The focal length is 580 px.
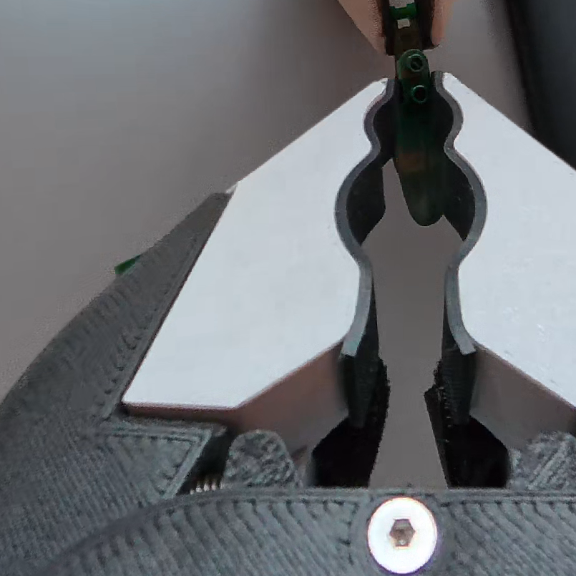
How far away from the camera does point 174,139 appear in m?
0.207

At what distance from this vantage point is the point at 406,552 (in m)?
0.062

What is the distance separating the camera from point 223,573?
58 millimetres

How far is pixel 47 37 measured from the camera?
21.0cm

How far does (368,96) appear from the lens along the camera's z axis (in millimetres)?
115

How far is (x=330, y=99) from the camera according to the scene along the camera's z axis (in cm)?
21.1

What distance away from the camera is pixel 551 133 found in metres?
0.198

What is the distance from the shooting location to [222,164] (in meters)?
0.207

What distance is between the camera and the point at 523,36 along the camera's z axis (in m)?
0.205
